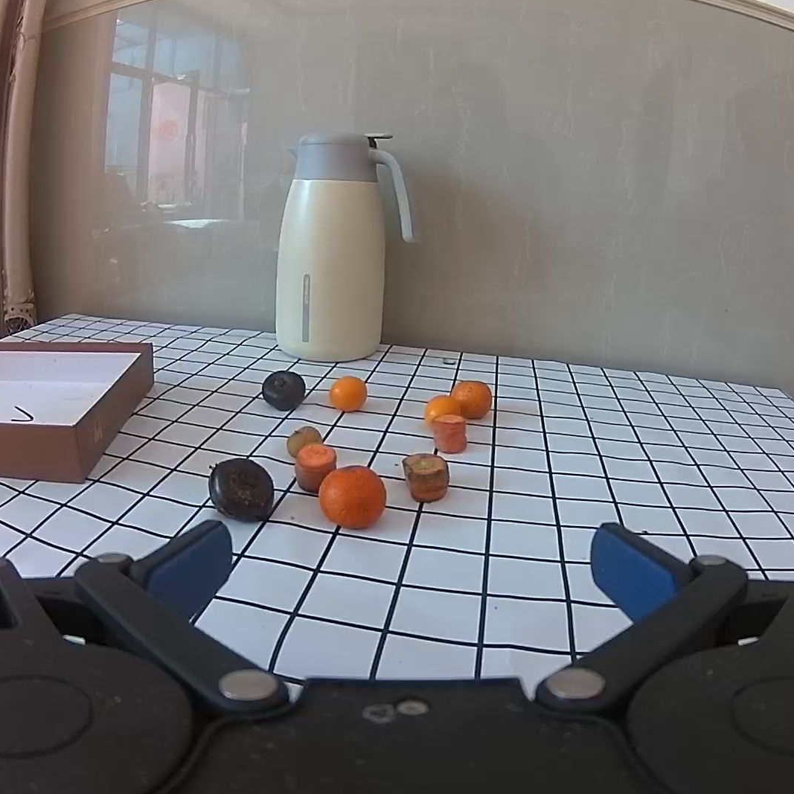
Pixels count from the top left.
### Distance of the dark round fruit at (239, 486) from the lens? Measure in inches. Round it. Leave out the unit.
13

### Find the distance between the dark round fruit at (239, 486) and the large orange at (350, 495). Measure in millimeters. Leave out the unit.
71

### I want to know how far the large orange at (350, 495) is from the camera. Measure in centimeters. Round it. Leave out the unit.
33

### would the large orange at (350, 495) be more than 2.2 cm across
Yes.

